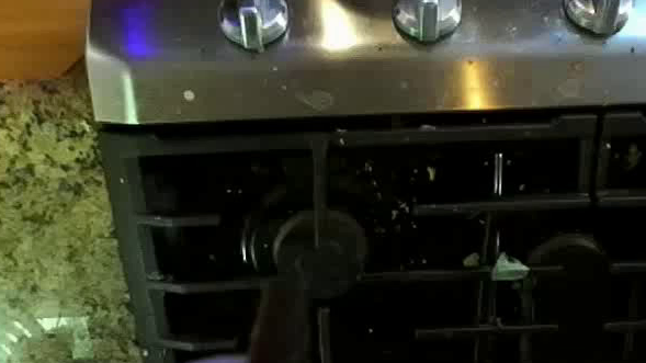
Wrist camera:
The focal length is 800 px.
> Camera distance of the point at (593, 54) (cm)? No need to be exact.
58
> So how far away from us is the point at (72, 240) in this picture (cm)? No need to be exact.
67
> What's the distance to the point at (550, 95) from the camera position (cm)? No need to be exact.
59
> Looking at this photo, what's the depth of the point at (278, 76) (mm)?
589
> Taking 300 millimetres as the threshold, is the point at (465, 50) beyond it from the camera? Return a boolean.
true
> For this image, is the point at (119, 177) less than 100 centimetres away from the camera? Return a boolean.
true
